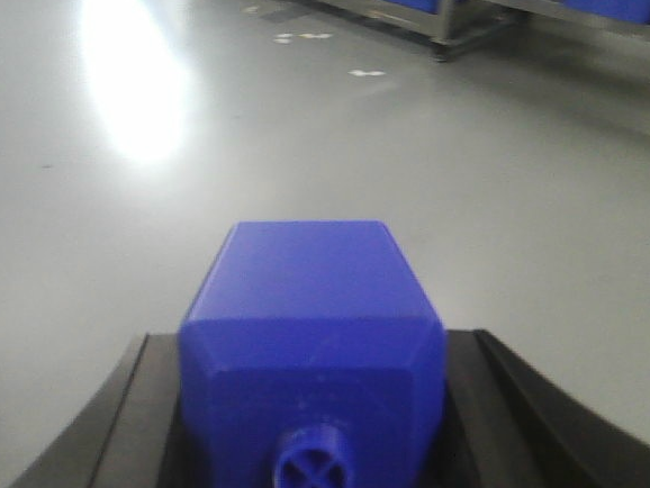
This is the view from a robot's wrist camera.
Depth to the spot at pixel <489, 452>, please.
88 mm

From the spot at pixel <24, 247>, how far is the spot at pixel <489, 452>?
1870 mm

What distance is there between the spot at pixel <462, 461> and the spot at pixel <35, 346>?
1521 mm

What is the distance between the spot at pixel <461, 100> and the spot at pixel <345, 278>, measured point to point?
2467 mm

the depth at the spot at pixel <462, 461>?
91 mm

